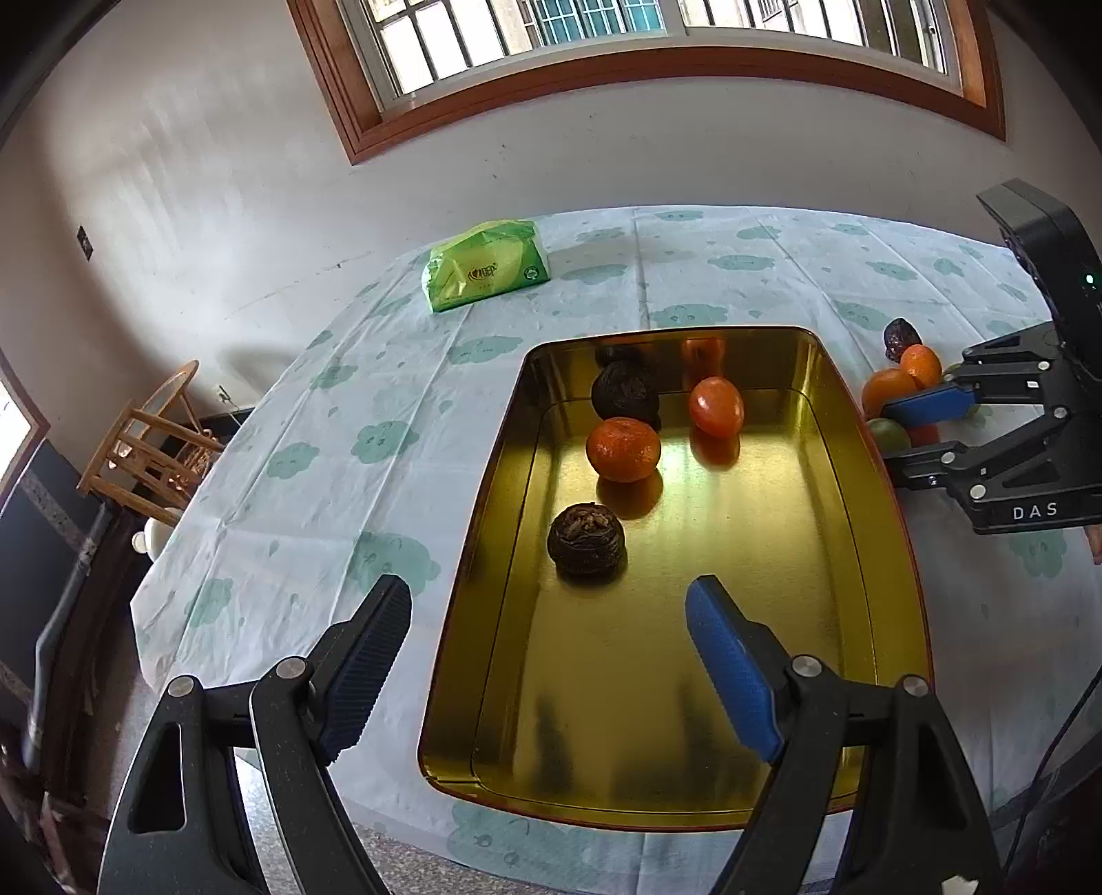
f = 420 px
Do you know how wide the dark fruit at column 587, row 535 is? Round it.
4 centimeters.
In terms of depth, which comes first from the camera: the dark fruit at column 587, row 535 or the green tissue pack?
The dark fruit.
What's the length of the vector from the green tissue pack at column 499, row 256 to the gold tin tray at column 576, row 703? Round it.
41 centimeters.
Give an estimate of the distance between the dark fruit at column 587, row 535 and the red tomato at column 717, row 408. Round it.
10 centimeters.
The gold tin tray or the red tomato at column 717, row 408, which one's closer?
The gold tin tray.
